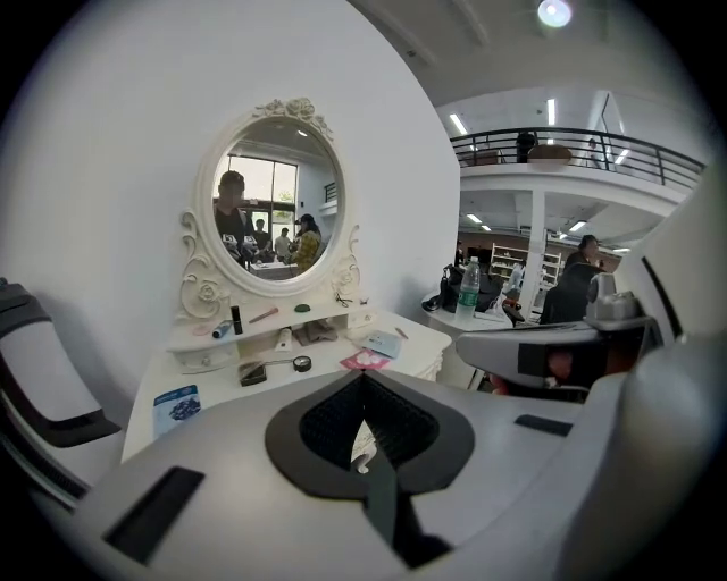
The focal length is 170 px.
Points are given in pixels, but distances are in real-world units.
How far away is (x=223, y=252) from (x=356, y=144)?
64.6cm

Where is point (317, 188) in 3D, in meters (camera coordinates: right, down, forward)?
(-0.163, -0.368, 0.568)

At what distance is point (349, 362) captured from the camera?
1.417 feet

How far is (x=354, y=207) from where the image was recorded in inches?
25.77

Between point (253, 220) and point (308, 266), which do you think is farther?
point (308, 266)

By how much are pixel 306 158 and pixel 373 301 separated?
2.271 ft

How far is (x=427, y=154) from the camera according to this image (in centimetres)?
97.0

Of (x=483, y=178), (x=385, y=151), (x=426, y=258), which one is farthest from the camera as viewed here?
(x=483, y=178)

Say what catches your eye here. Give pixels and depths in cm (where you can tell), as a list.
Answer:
- mirror [280,193]
- tabletop [423,345]: 56.1 cm

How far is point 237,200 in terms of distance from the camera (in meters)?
0.403

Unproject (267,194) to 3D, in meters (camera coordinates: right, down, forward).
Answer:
(-0.296, -0.297, 0.460)

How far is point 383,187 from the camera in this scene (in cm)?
75.6

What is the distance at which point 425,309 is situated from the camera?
920 millimetres

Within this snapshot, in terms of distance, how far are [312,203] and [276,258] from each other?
0.237 m

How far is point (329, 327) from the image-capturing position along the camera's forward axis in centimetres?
60.4

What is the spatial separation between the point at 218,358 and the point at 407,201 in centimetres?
107.8

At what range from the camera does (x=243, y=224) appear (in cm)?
43.3
